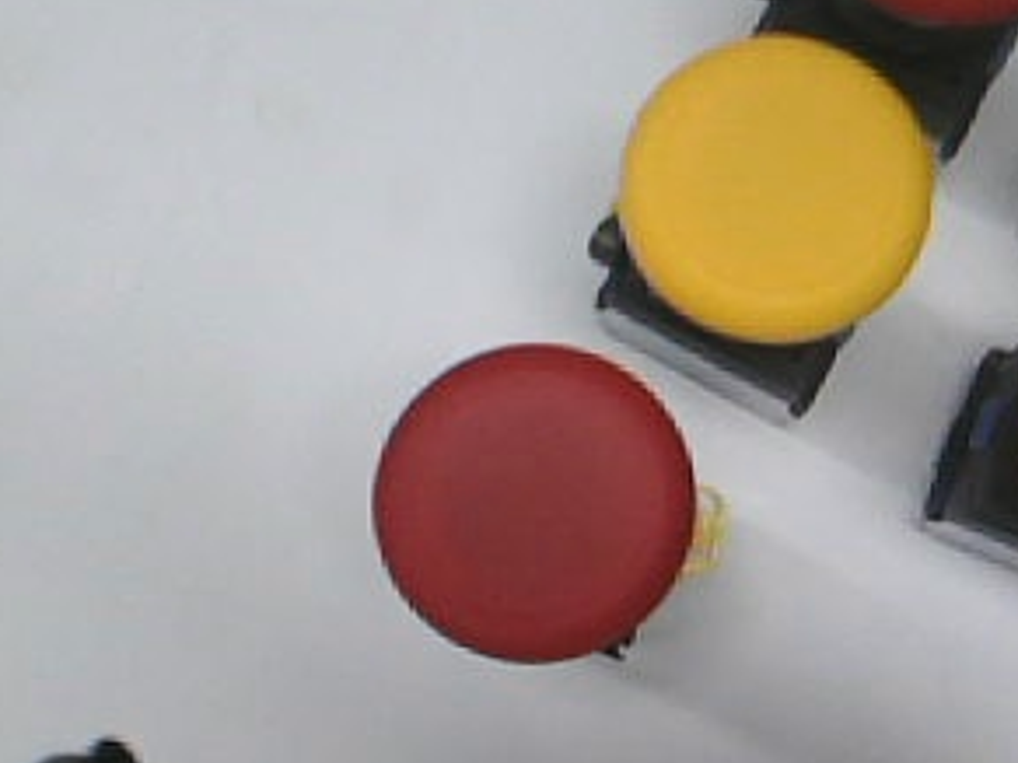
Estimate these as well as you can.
Is the yellow button located at <774, 197> on the right-hand or left-hand side of the red button located at <533, 484> in this picture? Format: JSON
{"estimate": "right"}
From this view, does the red button located at <533, 484> appear narrower than 0.67 inches? Format: JSON
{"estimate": false}
which way does the red button located at <533, 484> move in the image to get to the yellow button located at <774, 197>, up or down? Format: JSON
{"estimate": "up"}
Is the yellow button located at <774, 197> too wide for the jaws at an opening of 2 inches? Format: JSON
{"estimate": false}
